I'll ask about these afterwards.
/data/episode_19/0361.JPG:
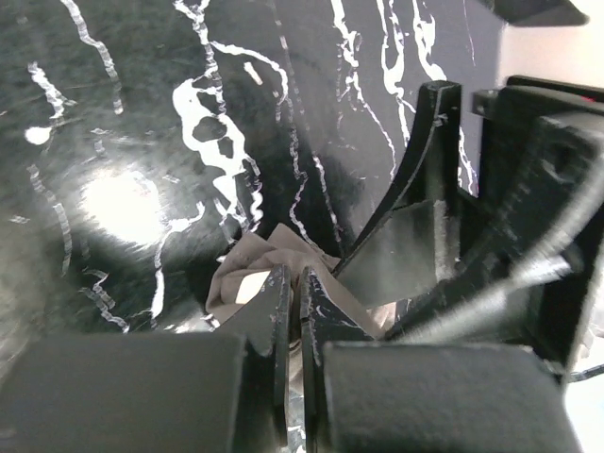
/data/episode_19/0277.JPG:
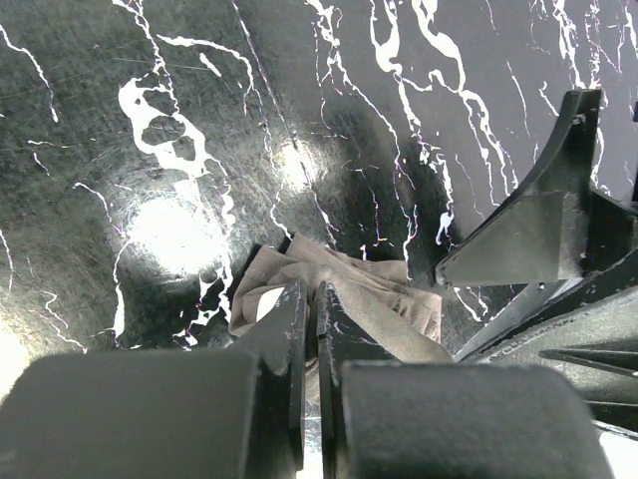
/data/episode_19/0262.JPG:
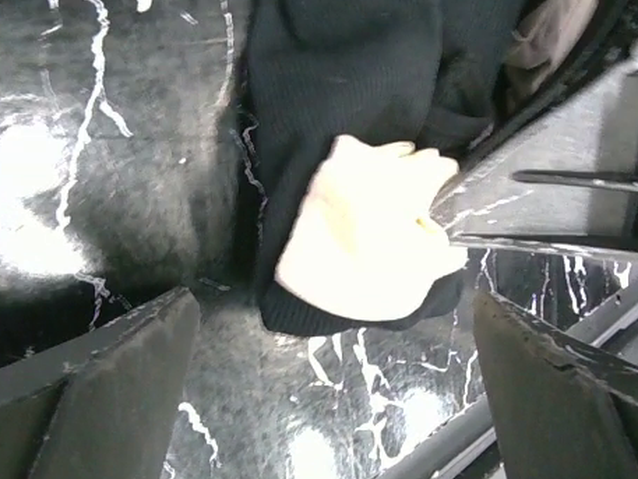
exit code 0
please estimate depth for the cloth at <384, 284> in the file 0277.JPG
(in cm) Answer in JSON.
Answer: {"answer_cm": 19.9}
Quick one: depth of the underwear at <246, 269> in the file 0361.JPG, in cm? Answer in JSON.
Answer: {"answer_cm": 17.5}
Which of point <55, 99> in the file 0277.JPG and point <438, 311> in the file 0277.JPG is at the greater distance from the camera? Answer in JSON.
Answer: {"answer": "point <438, 311> in the file 0277.JPG"}
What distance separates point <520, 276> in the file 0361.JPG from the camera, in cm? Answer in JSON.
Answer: {"answer_cm": 10.0}
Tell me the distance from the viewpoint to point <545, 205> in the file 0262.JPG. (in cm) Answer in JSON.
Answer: {"answer_cm": 17.5}
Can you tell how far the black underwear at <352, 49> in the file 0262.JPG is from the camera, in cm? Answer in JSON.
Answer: {"answer_cm": 15.3}
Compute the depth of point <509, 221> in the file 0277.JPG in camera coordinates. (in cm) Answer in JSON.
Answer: {"answer_cm": 20.6}
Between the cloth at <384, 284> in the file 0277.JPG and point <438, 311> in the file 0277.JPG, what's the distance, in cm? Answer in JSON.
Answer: {"answer_cm": 3.2}
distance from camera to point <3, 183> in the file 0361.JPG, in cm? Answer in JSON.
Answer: {"answer_cm": 12.0}
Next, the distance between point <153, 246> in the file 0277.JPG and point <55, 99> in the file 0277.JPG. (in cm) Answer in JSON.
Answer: {"answer_cm": 6.2}
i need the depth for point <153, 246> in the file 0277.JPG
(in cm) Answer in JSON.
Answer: {"answer_cm": 15.5}
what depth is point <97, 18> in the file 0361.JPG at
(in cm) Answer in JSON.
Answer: {"answer_cm": 13.3}
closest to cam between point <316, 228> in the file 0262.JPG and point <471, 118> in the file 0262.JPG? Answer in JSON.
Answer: {"answer": "point <316, 228> in the file 0262.JPG"}
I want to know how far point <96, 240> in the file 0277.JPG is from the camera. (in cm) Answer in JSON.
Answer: {"answer_cm": 14.5}
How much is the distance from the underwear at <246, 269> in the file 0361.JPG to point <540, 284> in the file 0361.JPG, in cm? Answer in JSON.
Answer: {"answer_cm": 11.8}
